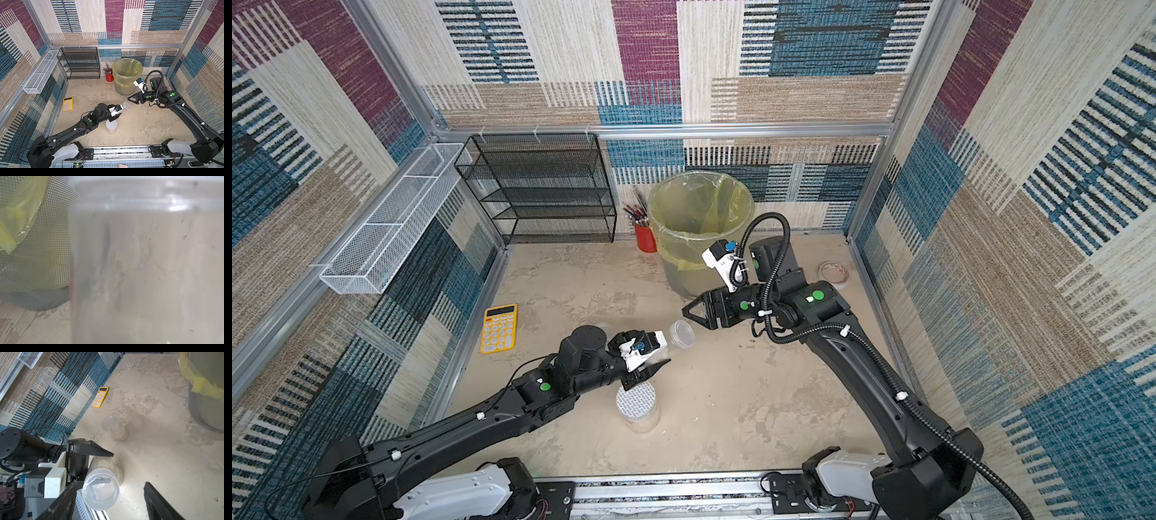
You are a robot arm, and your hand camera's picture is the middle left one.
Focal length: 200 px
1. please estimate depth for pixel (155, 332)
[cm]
6.5 cm
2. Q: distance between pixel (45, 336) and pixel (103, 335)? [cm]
35.7 cm
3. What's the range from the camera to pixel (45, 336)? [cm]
39.8 cm
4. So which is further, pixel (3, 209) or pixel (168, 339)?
pixel (3, 209)
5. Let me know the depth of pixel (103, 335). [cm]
6.8 cm
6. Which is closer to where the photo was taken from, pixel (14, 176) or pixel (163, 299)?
pixel (163, 299)
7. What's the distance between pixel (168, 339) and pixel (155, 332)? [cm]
0.5 cm
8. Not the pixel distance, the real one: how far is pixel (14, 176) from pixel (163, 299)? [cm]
24.6 cm
